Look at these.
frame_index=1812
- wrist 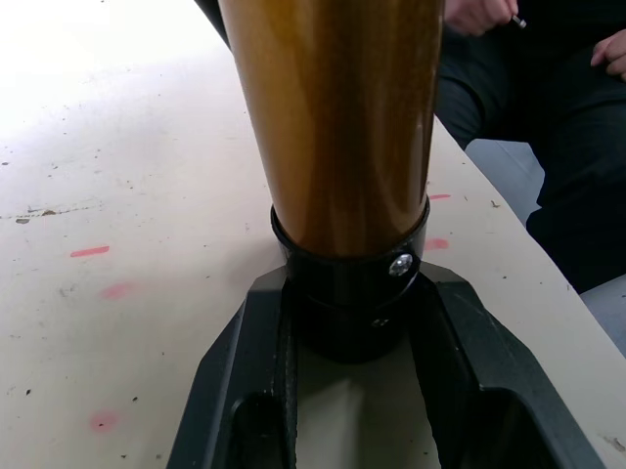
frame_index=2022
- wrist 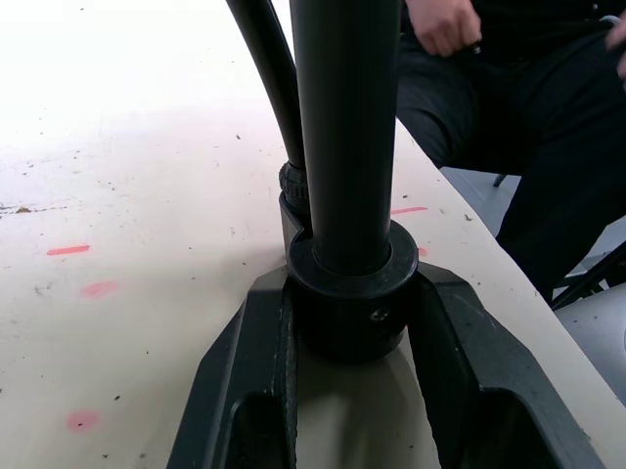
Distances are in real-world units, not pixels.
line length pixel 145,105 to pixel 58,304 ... 11.2 cm
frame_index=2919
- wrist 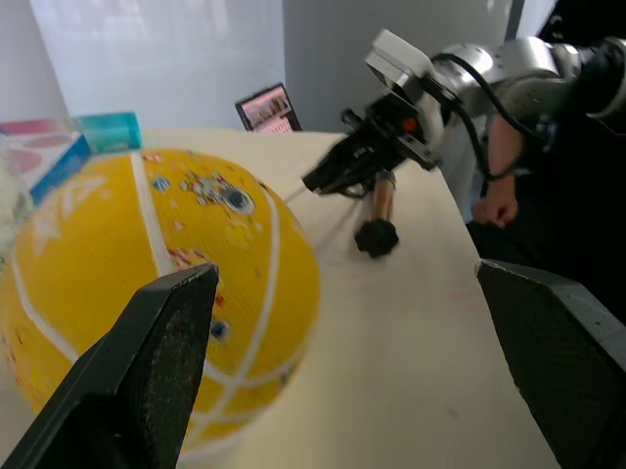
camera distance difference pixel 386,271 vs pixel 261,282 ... 20.7 cm
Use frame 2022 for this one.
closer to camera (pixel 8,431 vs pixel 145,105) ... pixel 8,431
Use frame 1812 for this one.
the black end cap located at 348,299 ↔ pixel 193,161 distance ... 9.9 cm
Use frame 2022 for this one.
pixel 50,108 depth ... 17.1 cm
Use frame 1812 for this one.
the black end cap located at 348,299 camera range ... 7.3 cm
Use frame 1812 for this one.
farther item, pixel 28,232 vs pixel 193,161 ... pixel 193,161
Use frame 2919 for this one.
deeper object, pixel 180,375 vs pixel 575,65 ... pixel 575,65
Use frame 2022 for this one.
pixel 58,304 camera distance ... 10.1 cm
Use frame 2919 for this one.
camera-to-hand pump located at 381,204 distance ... 41.8 cm
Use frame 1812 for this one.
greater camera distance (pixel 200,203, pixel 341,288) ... pixel 200,203
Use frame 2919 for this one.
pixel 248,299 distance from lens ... 16.6 cm
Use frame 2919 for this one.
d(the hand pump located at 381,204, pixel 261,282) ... 27.0 cm
